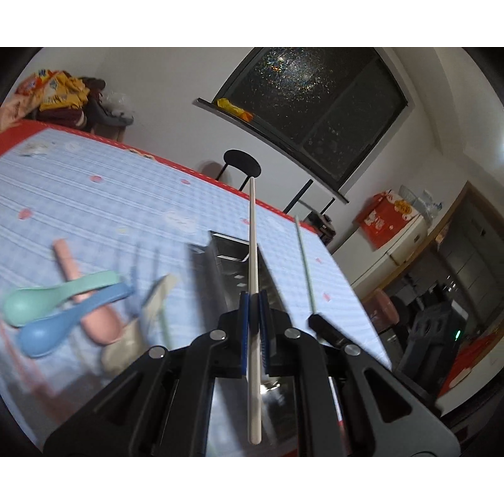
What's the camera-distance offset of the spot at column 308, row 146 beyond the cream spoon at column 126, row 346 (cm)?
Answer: 125.8 cm
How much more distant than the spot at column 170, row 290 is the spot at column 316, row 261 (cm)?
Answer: 34.5 cm
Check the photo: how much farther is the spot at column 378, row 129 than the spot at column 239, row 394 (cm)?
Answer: 115.4 cm
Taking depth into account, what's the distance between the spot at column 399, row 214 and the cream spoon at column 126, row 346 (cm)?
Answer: 202.6 cm
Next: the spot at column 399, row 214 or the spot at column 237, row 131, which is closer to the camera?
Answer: the spot at column 237, row 131
